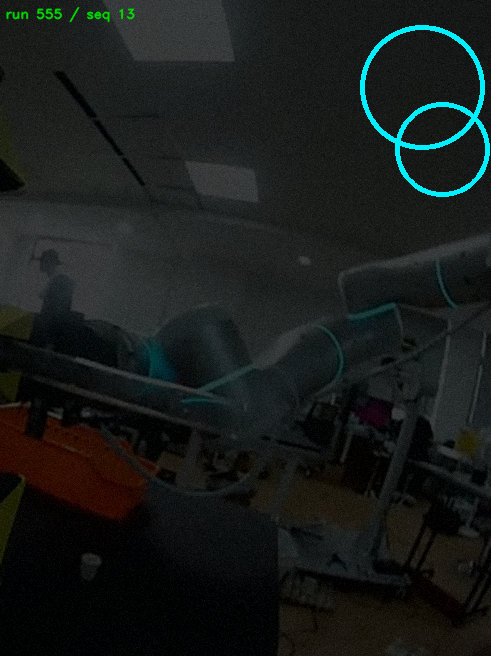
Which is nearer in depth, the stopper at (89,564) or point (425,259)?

The stopper at (89,564), it seems.

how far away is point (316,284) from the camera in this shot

Looks like 5.46 m.

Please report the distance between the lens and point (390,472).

That's 2.19 m.

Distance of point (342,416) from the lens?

Approximately 4.76 m.

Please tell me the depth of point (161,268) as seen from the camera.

Somewhere near 5.59 m.

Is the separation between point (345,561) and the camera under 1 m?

Nope

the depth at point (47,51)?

1.68 m, roughly.

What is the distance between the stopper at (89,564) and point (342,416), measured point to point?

I get 4.74 m.

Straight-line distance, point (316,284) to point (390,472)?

I'd say 3.59 m.

